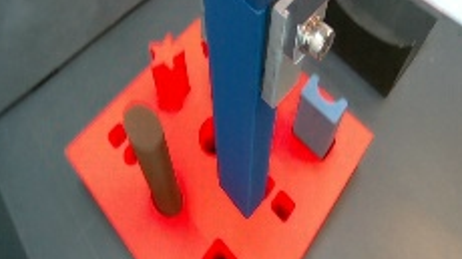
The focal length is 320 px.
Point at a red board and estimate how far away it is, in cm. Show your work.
Pixel: (177, 253)
Opposite edges: (92, 123), (305, 252)
Apparent size = √((305 - 92)² + (252 - 123)²) = 249 px
True size ≈ 24.0 cm
Distance = focal length × true size / apparent size = 320 × 24.0 / 249 = 30.8 cm
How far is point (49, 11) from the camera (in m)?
0.422
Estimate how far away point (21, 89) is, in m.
0.413
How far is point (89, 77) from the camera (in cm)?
43.2
